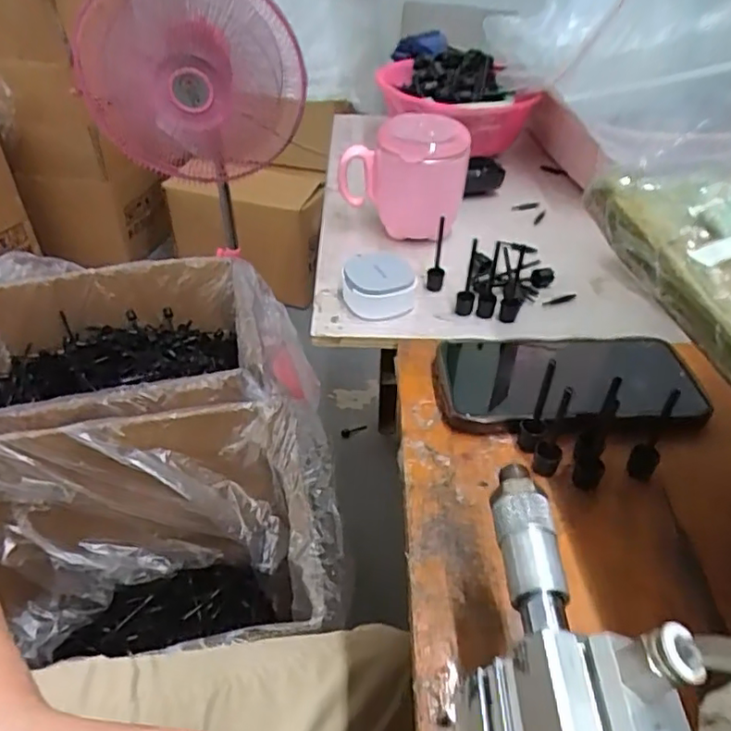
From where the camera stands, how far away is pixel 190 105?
2.935 feet

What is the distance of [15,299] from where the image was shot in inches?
39.42

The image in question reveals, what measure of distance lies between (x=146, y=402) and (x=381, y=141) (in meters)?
0.466

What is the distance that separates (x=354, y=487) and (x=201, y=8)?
0.887 metres

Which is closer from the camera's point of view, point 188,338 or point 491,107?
point 491,107

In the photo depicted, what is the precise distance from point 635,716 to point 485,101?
611 mm

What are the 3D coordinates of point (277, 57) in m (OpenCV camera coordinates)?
(-0.130, -0.452, 0.867)

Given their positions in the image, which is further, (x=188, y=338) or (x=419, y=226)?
(x=188, y=338)

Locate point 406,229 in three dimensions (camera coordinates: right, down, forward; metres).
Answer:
(0.041, -0.136, 0.589)

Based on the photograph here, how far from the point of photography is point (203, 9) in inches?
33.19

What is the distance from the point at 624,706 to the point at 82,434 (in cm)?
68.6

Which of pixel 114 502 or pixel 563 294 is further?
pixel 114 502

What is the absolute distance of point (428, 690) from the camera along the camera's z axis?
25.3cm

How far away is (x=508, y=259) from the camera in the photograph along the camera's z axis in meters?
0.540

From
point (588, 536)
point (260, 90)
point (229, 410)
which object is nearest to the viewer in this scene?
point (588, 536)

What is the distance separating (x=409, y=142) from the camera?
48.2 centimetres

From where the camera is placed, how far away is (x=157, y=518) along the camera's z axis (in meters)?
0.793

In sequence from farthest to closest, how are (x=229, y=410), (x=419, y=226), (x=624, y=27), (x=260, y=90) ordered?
(x=260, y=90) → (x=229, y=410) → (x=419, y=226) → (x=624, y=27)

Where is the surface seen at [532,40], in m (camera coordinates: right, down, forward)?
(0.159, -0.310, 0.563)

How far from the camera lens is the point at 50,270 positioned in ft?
3.283

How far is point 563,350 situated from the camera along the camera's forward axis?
1.376 feet

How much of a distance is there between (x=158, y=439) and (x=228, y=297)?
0.359 meters

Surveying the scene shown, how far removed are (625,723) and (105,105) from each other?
1.074 m
